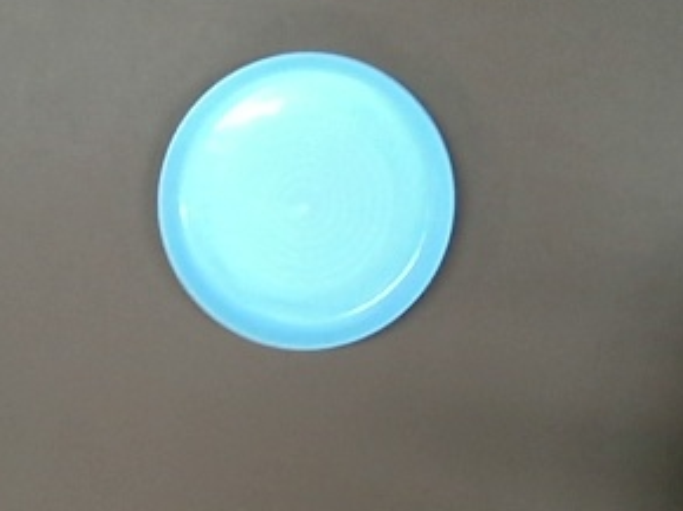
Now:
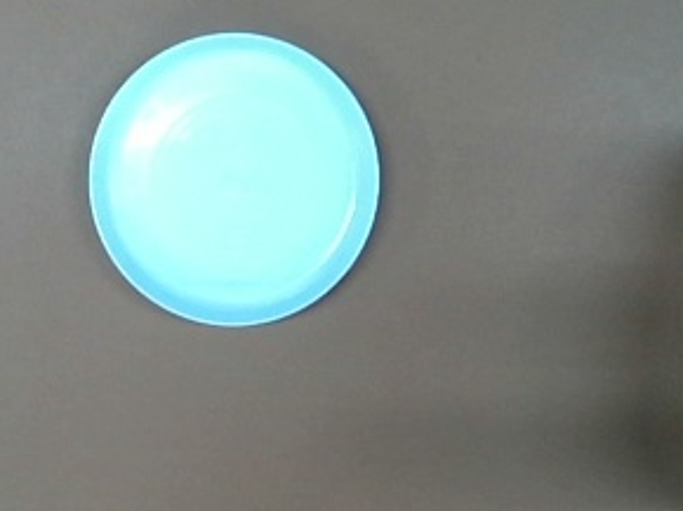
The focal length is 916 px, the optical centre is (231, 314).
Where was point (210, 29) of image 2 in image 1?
[303, 46]
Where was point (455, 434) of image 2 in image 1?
[492, 486]
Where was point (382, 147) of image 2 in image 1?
[461, 188]
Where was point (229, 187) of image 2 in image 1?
[299, 208]
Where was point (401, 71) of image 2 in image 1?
[492, 114]
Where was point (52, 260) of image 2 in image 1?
[115, 254]
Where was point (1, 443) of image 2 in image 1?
[41, 425]
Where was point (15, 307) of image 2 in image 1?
[72, 295]
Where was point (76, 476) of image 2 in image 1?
[110, 468]
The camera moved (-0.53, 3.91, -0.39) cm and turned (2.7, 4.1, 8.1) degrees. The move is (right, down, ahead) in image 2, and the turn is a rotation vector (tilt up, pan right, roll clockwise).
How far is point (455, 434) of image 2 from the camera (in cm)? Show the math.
Match in image 1: (492, 486)
Lens distortion: small
Corrected for the turn = (492, 486) rotated by (-2.7, -4.1, -8.1) degrees = (449, 494)
Disparity in y = 494 - 434 = 60 px
Pixels from centre = 494 - 314 = 180 px
Depth = (focal length * move down - pixels from centre * move ahead) / disparity = (916 * 3.91 - 180 * (-0.39)) / 60 = (3581.56 - (-70.2)) / 60 = 3651.76 / 60 = 60.9 cm
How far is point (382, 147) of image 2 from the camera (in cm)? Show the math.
Match in image 1: (461, 188)
Lens distortion: small
Corrected for the turn = (461, 188) rotated by (-2.7, -4.1, -8.1) degrees = (375, 207)
Disparity in y = 207 - 147 = 60 px
Pixels from centre = 207 - 314 = -107 px
Depth = (focal length * move down - pixels from centre * move ahead) / disparity = (916 * 3.91 - (-107) * (-0.39)) / 60 = (3581.56 - 41.73) / 60 = 3539.83 / 60 = 59.0 cm
